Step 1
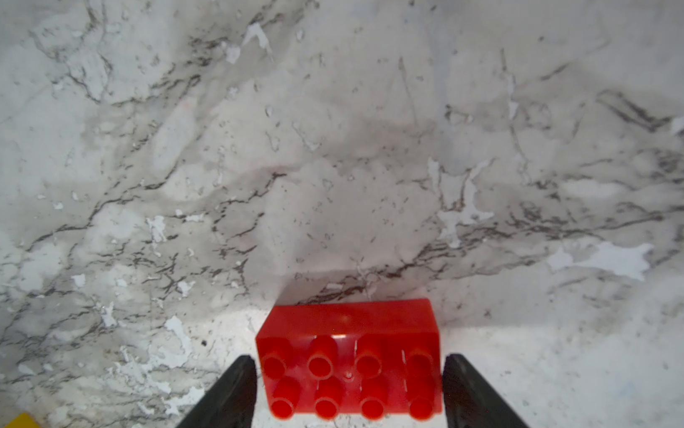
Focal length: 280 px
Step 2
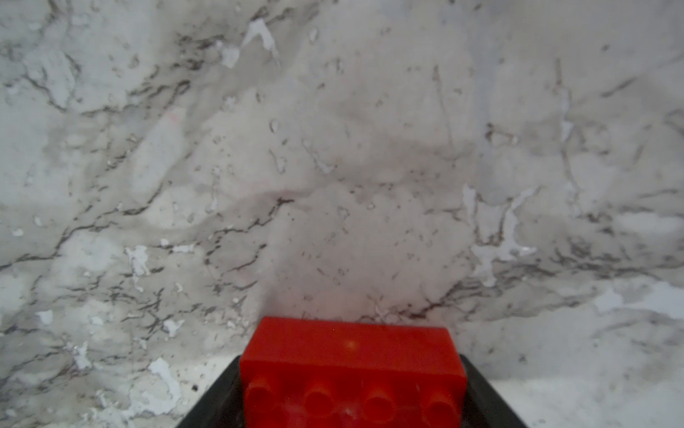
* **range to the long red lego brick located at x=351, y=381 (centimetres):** 7.9
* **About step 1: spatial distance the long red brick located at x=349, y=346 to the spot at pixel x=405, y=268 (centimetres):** 3.3
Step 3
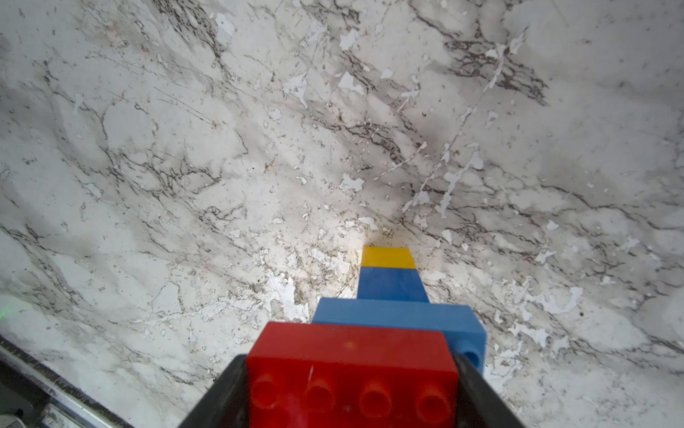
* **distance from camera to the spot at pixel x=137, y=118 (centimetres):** 19.9
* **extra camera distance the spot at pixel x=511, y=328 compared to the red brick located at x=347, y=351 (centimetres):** 10.3
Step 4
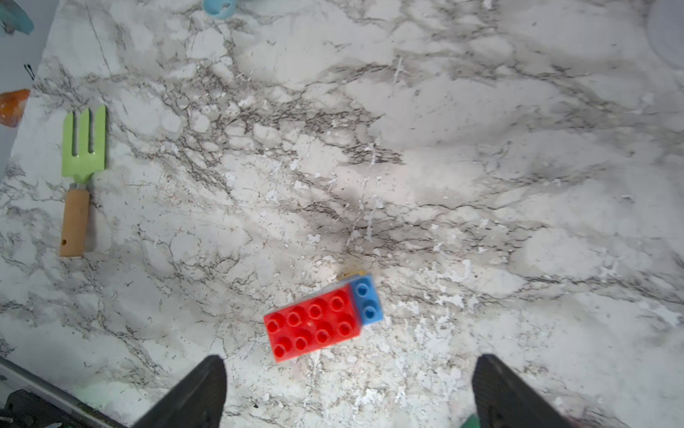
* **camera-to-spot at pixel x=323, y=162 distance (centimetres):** 32.3
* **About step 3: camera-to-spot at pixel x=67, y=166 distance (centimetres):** 21.1
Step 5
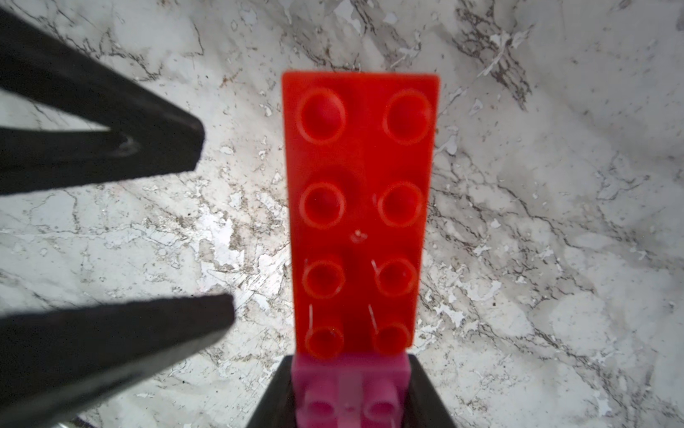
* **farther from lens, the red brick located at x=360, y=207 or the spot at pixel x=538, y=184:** spot at pixel x=538, y=184
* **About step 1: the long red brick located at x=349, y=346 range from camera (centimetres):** 9.4
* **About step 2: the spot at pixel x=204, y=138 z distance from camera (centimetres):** 8.4
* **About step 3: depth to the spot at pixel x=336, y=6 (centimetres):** 17.4
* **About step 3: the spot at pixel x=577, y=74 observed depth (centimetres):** 16.6
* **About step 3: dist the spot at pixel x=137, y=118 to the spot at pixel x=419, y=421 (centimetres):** 23.7
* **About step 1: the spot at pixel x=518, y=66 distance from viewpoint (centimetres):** 8.7
